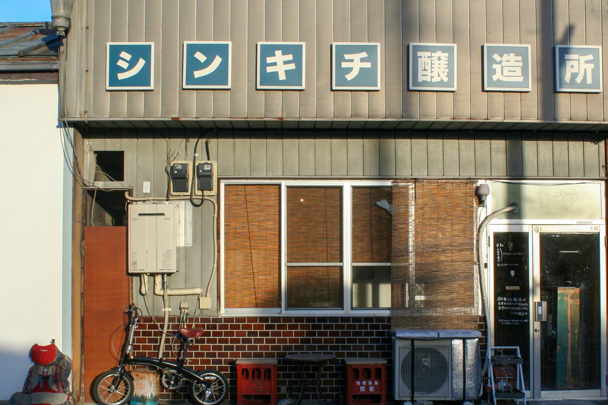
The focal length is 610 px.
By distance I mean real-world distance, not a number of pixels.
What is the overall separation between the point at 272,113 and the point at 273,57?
688 mm

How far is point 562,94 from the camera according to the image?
7.50m

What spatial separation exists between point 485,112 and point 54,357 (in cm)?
594

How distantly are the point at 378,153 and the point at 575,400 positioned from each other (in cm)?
413

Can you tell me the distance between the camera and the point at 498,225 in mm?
7914

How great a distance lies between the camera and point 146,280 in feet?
25.8

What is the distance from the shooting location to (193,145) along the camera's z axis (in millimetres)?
8022

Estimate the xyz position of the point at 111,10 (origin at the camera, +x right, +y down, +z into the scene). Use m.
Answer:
(-2.39, -2.38, 7.69)

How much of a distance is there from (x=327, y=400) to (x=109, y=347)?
2862 mm

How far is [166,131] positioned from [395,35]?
3.17m

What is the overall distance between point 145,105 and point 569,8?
5444mm

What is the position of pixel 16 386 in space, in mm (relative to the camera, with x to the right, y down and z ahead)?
(-3490, 2247, 7429)

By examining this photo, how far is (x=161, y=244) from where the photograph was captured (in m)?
7.74

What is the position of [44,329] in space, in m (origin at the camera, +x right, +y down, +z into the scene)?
(-3.18, 1.56, 7.48)

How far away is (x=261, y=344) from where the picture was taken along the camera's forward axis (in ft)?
25.5

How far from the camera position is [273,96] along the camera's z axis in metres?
7.48

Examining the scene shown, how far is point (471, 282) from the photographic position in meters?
7.77

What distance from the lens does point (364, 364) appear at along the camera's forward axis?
24.4 feet
